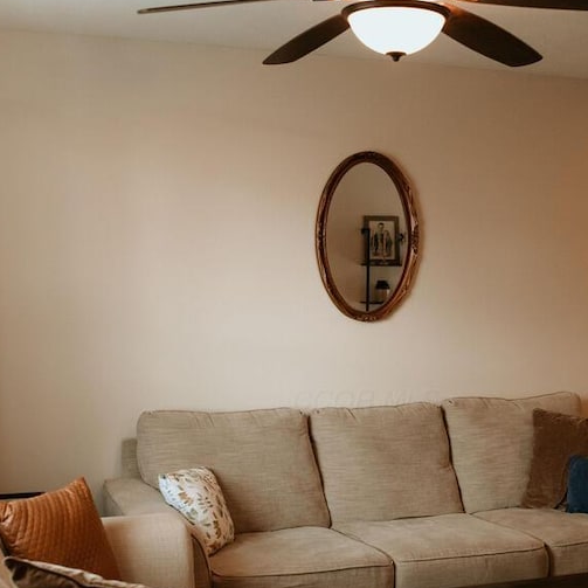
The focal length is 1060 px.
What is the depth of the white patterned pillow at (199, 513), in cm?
396.3
